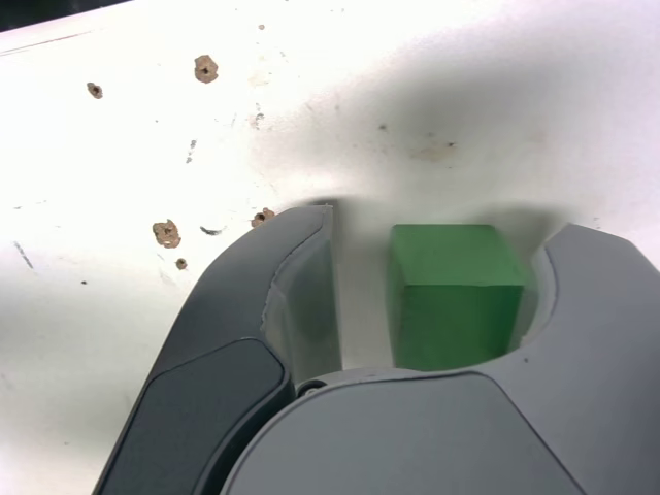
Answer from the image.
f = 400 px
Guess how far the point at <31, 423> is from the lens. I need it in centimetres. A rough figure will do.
About 22 centimetres
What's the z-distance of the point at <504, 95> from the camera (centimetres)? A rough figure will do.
About 13 centimetres
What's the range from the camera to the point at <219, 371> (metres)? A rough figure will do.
About 0.07 metres
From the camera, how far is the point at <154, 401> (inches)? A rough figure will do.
About 3 inches
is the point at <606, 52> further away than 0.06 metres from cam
Yep
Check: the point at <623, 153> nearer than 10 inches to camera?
Yep
